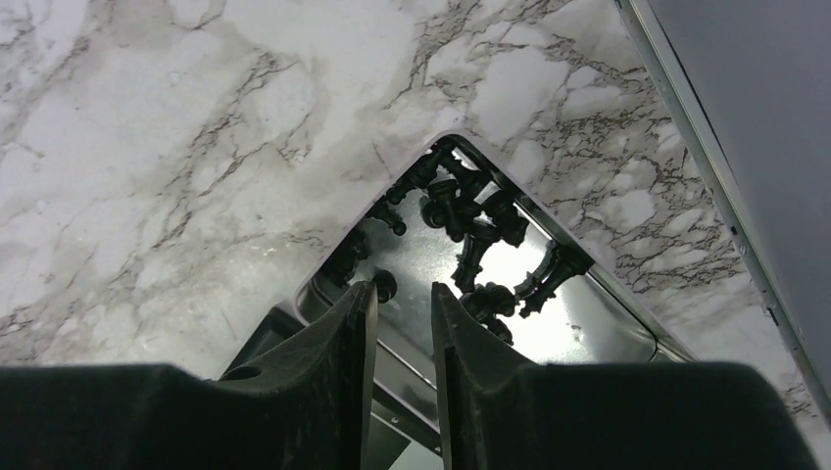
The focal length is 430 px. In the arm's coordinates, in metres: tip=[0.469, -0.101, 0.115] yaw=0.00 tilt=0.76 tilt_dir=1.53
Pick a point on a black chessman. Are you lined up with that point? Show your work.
Black chessman: at (483, 234)
Spot straight below the gripper: (403, 252)
Error right in the picture ≈ 0.043 m
Error up in the picture ≈ 0.011 m
Picture right, in the arm's axes = (cos(yaw), sin(yaw)) = (cos(0.00), sin(0.00)) = (1.000, 0.000)
Picture up, in the arm's axes = (-sin(yaw), cos(yaw)) = (0.000, 1.000)
Move = error right × picture right + error up × picture up = 0.043 × (1.000, 0.000) + 0.011 × (0.000, 1.000) = (0.043, 0.011) m
Target = tip + move = (0.469, -0.101) + (0.043, 0.011) = (0.512, -0.090) m
Distance to move = √(0.043² + 0.011²) = 0.044 m
Lined up (within 0.02 m)? 0.044 ≥ 0.02, so no
